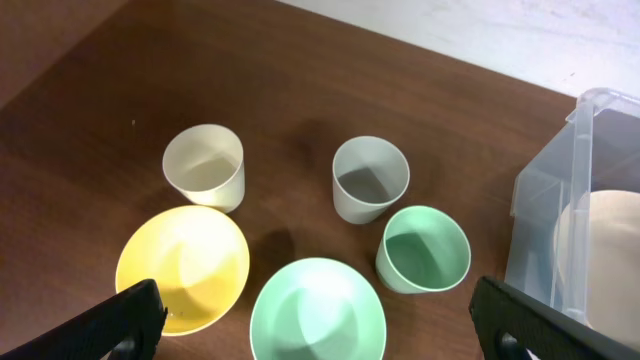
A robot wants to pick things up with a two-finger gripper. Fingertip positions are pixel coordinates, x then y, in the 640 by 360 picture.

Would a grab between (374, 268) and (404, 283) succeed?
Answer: No

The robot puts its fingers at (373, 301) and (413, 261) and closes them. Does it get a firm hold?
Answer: Yes

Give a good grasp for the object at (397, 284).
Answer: [[378, 286], [400, 267]]

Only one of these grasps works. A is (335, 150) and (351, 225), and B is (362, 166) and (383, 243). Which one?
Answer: A

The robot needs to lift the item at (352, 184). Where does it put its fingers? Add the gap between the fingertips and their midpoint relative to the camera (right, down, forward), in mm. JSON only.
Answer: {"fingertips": [[326, 167], [407, 196]], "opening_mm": 90, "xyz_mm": [49, 1, 343]}

